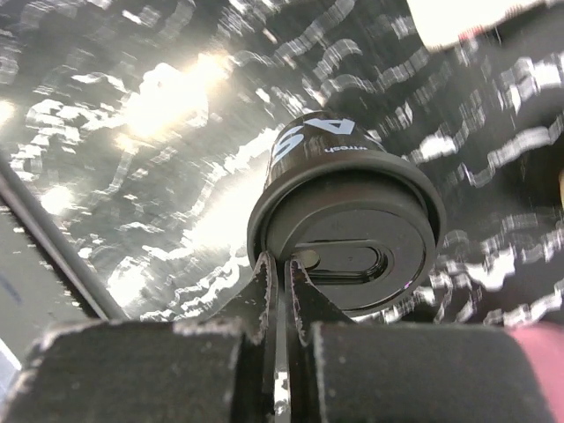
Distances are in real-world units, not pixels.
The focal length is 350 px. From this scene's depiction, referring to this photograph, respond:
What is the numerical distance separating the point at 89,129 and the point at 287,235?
0.955ft

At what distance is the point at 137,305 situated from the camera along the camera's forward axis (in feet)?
1.223

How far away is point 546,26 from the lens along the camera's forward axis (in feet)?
0.854

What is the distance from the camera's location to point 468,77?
27.6 centimetres

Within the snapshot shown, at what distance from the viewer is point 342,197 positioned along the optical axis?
0.126 m

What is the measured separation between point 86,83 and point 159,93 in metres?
0.074

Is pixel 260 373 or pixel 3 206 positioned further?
pixel 3 206

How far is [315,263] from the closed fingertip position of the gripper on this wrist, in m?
0.015

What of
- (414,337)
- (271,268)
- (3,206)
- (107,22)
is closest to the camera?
(414,337)

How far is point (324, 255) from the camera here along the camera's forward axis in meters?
0.145

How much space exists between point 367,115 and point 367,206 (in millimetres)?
190

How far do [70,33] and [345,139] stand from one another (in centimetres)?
30.5

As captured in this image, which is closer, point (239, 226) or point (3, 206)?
point (239, 226)

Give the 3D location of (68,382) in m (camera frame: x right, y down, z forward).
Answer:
(-0.019, 0.015, 0.030)

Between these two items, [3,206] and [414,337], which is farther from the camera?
[3,206]

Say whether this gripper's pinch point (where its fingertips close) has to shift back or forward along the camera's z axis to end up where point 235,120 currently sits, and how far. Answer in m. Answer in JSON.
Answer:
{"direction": "forward", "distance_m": 0.161}

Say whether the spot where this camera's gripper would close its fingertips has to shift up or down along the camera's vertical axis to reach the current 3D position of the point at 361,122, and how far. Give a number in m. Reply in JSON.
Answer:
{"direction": "up", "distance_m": 0.099}

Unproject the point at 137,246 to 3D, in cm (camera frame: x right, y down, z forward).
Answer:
(-15.3, 3.2, 35.6)

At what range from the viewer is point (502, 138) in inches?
11.16

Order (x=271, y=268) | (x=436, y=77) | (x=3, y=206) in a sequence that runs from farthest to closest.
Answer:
(x=3, y=206) > (x=436, y=77) > (x=271, y=268)

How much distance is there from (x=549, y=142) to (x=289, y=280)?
0.926ft

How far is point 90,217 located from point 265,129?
0.206 m

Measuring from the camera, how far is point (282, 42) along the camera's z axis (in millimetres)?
289

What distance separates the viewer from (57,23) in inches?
12.26

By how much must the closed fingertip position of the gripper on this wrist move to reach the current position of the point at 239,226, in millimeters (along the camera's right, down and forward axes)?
(-43, -9, 185)

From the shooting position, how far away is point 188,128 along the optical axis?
318 mm

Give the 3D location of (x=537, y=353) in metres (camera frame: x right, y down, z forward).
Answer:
(0.205, 0.113, 0.278)
